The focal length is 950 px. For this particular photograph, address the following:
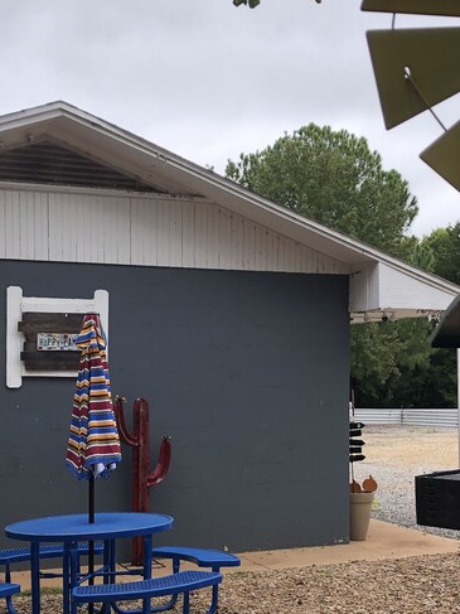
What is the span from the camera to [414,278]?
10314 mm

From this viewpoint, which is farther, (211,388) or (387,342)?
(387,342)

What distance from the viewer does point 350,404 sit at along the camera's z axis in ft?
37.0

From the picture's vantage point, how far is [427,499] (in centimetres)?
584

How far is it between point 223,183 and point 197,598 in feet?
13.6

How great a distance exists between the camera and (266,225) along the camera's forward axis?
1033cm

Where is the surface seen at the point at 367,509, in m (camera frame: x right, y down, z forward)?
(1.60, 2.36, 10.79)

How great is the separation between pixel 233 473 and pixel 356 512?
1719 mm

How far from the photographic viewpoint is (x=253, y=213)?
33.3 feet

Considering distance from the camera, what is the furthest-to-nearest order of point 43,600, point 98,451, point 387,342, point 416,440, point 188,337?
1. point 387,342
2. point 416,440
3. point 188,337
4. point 43,600
5. point 98,451

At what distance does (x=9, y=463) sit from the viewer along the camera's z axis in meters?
9.17

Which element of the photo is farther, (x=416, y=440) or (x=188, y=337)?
(x=416, y=440)

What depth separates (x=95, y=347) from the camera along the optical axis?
6553 mm

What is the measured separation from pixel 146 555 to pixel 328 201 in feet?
111

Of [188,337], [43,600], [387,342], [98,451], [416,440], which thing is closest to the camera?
[98,451]

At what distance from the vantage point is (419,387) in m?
41.8

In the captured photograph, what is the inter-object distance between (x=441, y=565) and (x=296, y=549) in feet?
5.47

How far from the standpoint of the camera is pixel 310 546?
33.8 ft

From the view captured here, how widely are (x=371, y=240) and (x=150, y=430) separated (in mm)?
31069

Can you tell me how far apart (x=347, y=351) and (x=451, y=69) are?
8.65m

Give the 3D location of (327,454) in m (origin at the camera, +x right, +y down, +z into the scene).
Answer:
(1.09, 1.65, 10.46)

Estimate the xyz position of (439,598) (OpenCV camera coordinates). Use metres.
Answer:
(1.80, 2.49, 7.86)

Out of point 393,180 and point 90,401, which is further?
point 393,180
